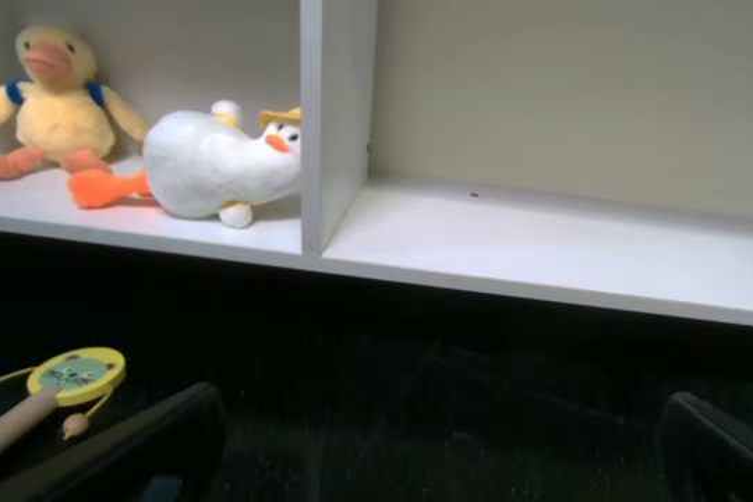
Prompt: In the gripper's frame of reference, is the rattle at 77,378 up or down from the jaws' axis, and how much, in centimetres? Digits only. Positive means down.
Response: 14.5

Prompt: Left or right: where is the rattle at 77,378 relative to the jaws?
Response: left

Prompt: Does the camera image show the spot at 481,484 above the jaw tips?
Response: no

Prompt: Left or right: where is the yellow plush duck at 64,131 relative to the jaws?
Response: left

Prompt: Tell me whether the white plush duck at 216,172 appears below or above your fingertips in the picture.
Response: above

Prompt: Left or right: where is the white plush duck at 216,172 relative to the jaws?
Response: left

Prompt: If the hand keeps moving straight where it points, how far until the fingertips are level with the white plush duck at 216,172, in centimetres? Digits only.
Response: 23.4

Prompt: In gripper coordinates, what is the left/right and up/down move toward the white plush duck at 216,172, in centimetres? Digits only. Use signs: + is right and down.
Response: -16.4, 2.7

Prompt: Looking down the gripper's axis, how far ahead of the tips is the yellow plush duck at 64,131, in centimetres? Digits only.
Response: 30.0

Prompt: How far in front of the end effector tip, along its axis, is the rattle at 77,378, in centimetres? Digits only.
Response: 15.3

